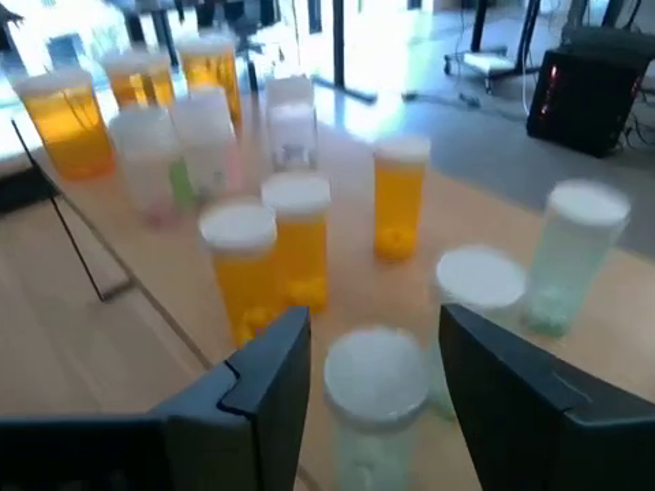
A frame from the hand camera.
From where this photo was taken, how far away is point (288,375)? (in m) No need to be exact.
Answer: 0.08 meters
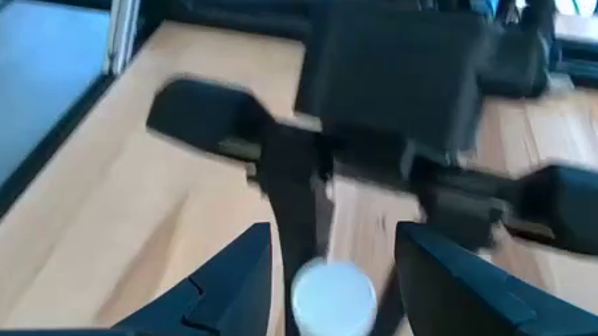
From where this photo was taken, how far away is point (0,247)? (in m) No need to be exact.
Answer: 0.30 meters
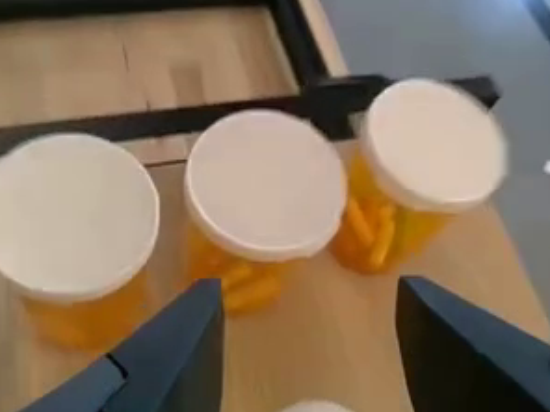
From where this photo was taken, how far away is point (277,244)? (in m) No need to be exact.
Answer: 0.16 meters
